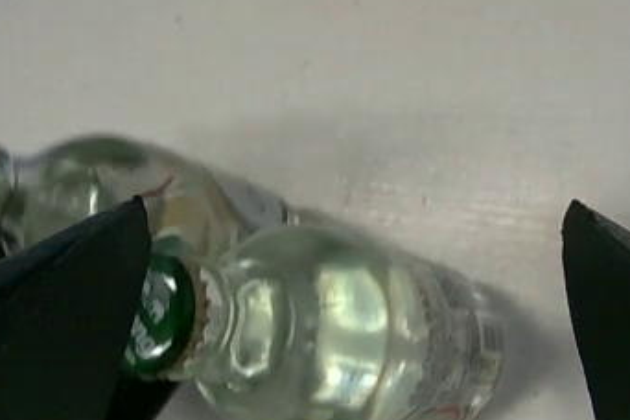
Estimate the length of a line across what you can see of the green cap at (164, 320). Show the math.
True size ≈ 2.8 cm
Endpoints: (149, 378), (181, 261)
Apparent size = √((181 - 149)² + (378 - 261)²) = 121 px
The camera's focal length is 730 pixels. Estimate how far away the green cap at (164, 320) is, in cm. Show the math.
Distance = focal length · true size / apparent size = 730 · 2.8 / 121 = 16.9 cm
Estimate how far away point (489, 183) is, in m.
0.305
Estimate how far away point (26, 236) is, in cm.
22.6
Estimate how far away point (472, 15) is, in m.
0.332
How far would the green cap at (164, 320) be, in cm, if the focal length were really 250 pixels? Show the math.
Distance = focal length · true size / apparent size = 250 · 2.8 / 121 = 5.8 cm
